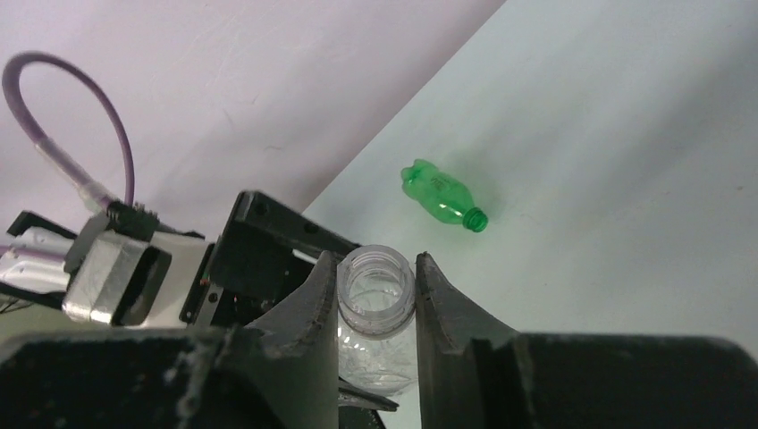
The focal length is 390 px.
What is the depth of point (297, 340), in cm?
7.1
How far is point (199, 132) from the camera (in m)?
0.66
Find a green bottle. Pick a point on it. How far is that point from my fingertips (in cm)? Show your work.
Where the fingertips would meet: pixel (380, 261), depth ≈ 14.9 cm
Green bottle: pixel (433, 187), depth ≈ 53.3 cm
Ahead = object depth - fingertip depth = 53.3 - 14.9 = 38.4 cm
Right of the fingertips ≈ 7.1 cm
Down from the fingertips ≈ -5.6 cm
Total distance = sqrt(ahead^2 + right^2 + down^2) = sqrt(38.4^2 + 7.1^2 + (-5.6)^2) = 39.5 cm
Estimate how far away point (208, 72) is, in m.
0.62
